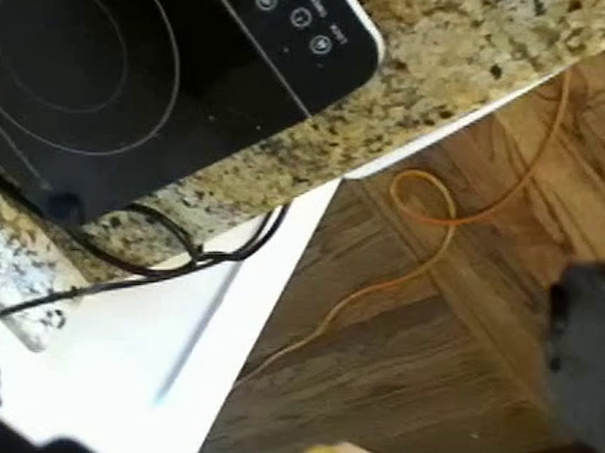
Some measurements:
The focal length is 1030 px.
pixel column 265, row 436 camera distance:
2.55 m.
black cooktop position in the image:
column 80, row 17
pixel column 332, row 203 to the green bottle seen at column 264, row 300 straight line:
Not visible.
